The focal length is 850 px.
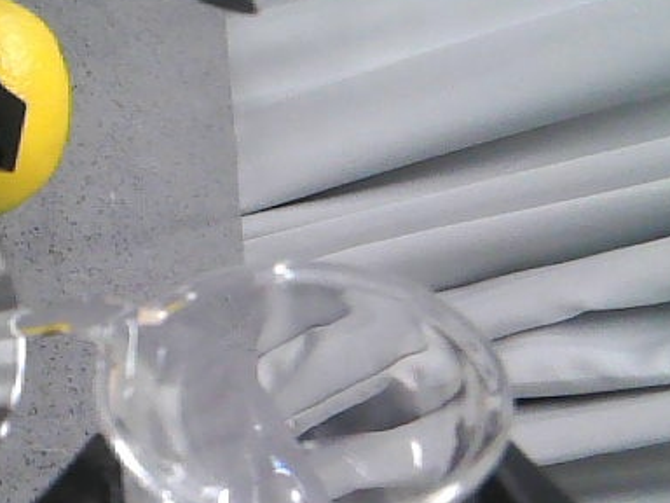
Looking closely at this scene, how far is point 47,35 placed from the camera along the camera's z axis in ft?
1.079

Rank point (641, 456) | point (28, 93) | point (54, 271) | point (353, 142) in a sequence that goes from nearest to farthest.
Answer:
point (28, 93), point (54, 271), point (641, 456), point (353, 142)

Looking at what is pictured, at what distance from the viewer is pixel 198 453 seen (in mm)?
122

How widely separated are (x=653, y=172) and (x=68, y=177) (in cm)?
38.5

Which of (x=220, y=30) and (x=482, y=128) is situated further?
(x=220, y=30)

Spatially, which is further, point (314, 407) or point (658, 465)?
point (658, 465)

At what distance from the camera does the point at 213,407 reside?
0.401 feet

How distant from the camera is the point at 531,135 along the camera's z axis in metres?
0.667

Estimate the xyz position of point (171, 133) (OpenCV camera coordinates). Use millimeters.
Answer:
(-116, -84, 605)

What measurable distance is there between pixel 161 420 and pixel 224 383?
12mm

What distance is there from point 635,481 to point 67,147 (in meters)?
0.412

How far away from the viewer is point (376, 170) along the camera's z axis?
686mm

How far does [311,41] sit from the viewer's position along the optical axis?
740 millimetres

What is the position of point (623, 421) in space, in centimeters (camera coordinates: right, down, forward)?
(18.3, 10.8, 55.1)

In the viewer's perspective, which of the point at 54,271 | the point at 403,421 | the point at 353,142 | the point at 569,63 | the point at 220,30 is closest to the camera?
the point at 403,421

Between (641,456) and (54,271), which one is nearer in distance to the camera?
(54,271)

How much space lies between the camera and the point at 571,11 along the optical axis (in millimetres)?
657

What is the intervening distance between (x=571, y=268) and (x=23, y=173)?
393 millimetres

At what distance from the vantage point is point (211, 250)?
63.1 centimetres

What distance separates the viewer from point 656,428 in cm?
54.4

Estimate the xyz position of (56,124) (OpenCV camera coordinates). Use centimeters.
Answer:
(-10.7, -4.9, 32.7)

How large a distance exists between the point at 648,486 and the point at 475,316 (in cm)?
15.3

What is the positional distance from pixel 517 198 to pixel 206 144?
0.785 ft
